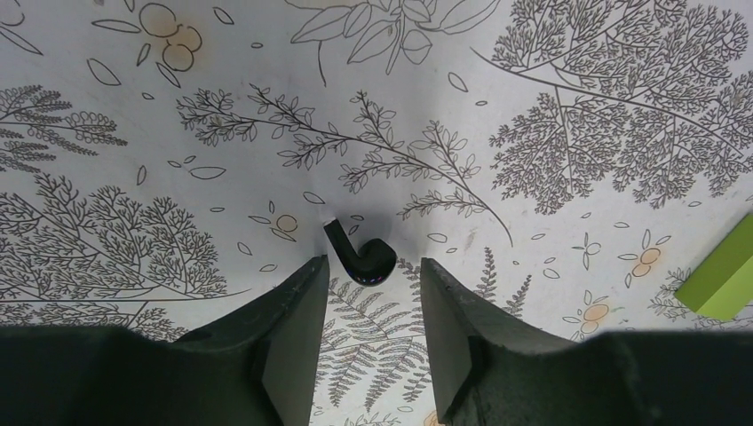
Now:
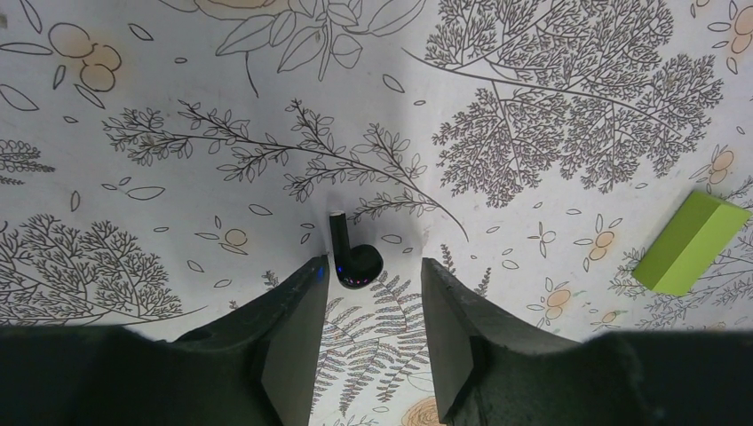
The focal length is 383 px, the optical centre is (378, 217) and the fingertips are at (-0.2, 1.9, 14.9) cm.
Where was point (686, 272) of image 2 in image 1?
[733, 297]
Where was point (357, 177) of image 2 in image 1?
[411, 172]
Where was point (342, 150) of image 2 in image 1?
[400, 145]
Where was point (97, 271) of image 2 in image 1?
[152, 245]
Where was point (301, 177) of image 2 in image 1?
[357, 169]
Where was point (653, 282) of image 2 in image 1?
[698, 305]
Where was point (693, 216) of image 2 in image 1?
[746, 239]
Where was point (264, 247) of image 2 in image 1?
[312, 235]
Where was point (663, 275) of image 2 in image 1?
[709, 298]
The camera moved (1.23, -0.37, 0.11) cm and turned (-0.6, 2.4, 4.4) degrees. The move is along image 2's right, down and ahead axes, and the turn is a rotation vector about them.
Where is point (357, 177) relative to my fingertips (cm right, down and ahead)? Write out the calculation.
Match in image 1: (411, 172)
Lens distortion: small
Without the rotation = (411, 172) rotated by (0.6, -2.4, -4.4) degrees = (391, 166)
Disparity in x = 391 − 357 = 34 px
Pixels from centre = 391 − 378 = 13 px
Depth = (focal length × move right − pixels from centre × move ahead) ÷ disparity = (383 × 1.23 − 13 × 0.11) ÷ 34 = (471.09 − 1.43) ÷ 34 = 469.66 ÷ 34 = 13.8 cm
Right of the camera = (x − centre x) × depth ÷ focal length = (357 − 378) × 13.8 ÷ 383 = -0.8 cm
Down from the camera = (y − centre y) × depth ÷ focal length = (177 − 217) × 13.8 ÷ 383 = -1.4 cm
Offset = (right, down, depth) − fingertips = (-0.8, -1.4, 13.8) − (-0.2, 1.9, 14.9) = (-0.6, -3.3, -1.1) cm
If I closed now, would that point be between the fingertips? no
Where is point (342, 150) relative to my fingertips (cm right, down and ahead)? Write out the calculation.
Match in image 1: (400, 145)
Lens distortion: small
Without the rotation = (400, 145) rotated by (0.6, -2.4, -4.4) degrees = (378, 140)
Disparity in x = 378 − 342 = 36 px
Pixels from centre = 378 − 378 = 0 px
Depth = (focal length × move right − pixels from centre × move ahead) ÷ disparity = (383 × 1.23 − 0 × 0.11) ÷ 36 = (471.09 − 0) ÷ 36 = 471.09 ÷ 36 = 13.1 cm
Right of the camera = (x − centre x) × depth ÷ focal length = (342 − 378) × 13.1 ÷ 383 = -1.2 cm
Down from the camera = (y − centre y) × depth ÷ focal length = (150 − 217) × 13.1 ÷ 383 = -2.3 cm
Offset = (right, down, depth) − fingertips = (-1.2, -2.3, 13.1) − (-0.2, 1.9, 14.9) = (-1.0, -4.2, -1.8) cm
If I closed now, would that point be between the fingertips? no
